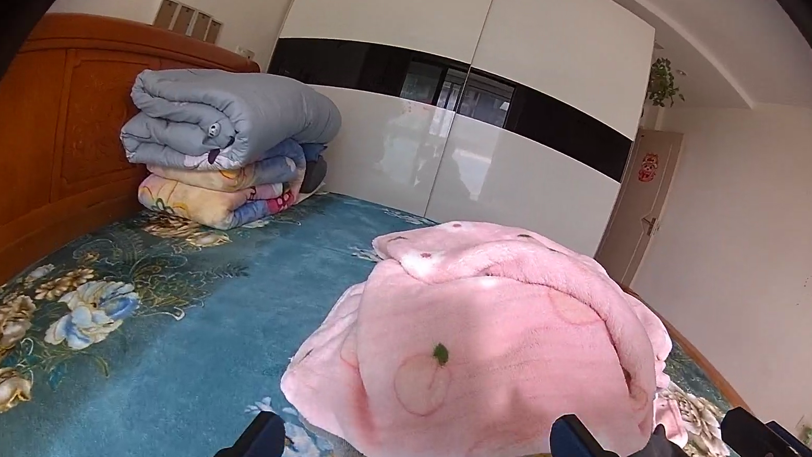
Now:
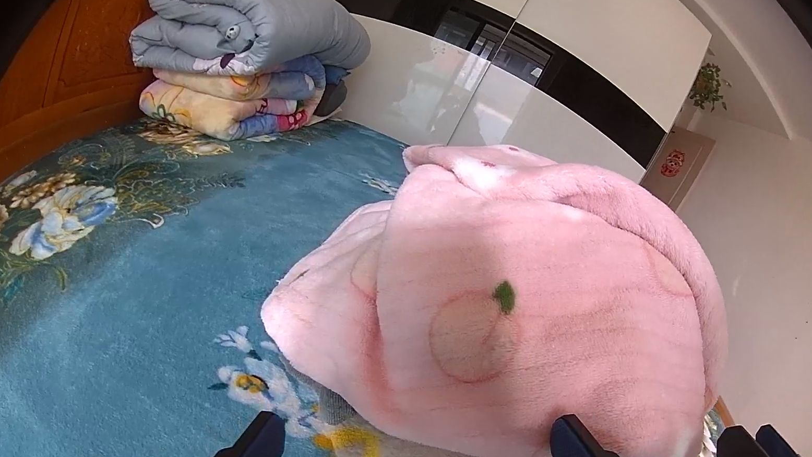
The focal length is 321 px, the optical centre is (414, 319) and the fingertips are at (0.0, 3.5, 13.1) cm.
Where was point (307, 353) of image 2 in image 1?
[317, 411]
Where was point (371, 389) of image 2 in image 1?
[363, 431]
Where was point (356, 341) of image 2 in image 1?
[349, 398]
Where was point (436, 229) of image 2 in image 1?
[390, 315]
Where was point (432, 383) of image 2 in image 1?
[400, 419]
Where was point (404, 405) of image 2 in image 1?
[384, 438]
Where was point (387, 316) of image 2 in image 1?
[367, 378]
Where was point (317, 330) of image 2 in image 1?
[322, 394]
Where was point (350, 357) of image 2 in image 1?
[347, 410]
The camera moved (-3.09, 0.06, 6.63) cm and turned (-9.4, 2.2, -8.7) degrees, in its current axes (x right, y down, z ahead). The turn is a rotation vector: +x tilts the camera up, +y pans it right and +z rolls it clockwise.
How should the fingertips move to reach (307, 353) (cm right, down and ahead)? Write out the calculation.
Match in image 1: (317, 411)
Lens distortion: too large to triangulate
Depth ≈ 17.2 cm
Right of the camera ≈ -6.0 cm
Down from the camera ≈ 1.9 cm
Offset = (right, down, depth) - fingertips = (-6.0, 1.9, 17.2) - (0.0, 3.5, 13.1) = (-6.0, -1.6, 4.1) cm
Between the fingers? no
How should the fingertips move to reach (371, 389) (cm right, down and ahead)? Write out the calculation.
Match in image 1: (363, 431)
Lens distortion: too large to triangulate
Depth ≈ 15.2 cm
Right of the camera = (x - centre x) * depth / focal length = (371 - 414) * 15.2 / 321 = -2.0 cm
Down from the camera = (y - centre y) * depth / focal length = (389 - 319) * 15.2 / 321 = 3.3 cm
Offset = (right, down, depth) - fingertips = (-2.0, 3.3, 15.2) - (0.0, 3.5, 13.1) = (-2.0, -0.2, 2.1) cm
Between the fingers? no
